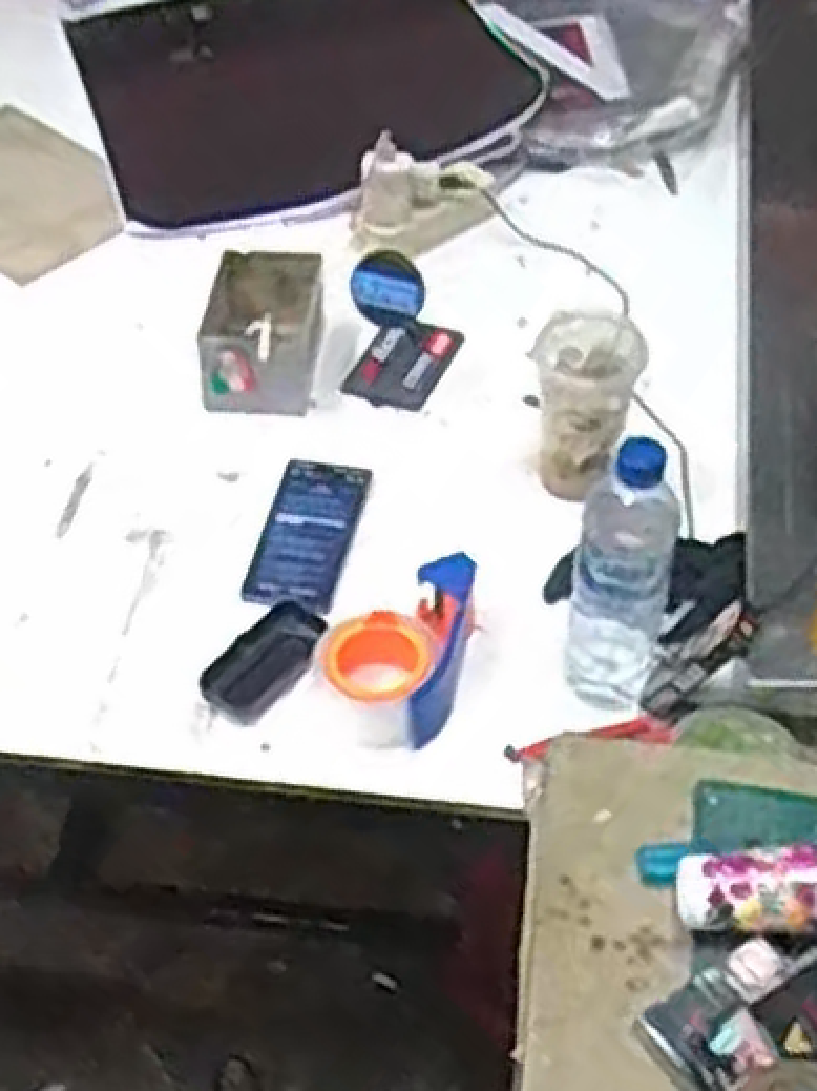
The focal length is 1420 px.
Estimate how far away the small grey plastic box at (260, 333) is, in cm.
129.4
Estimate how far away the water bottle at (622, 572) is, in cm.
98.6
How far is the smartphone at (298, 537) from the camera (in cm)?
117.5
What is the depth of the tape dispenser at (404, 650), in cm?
106.2
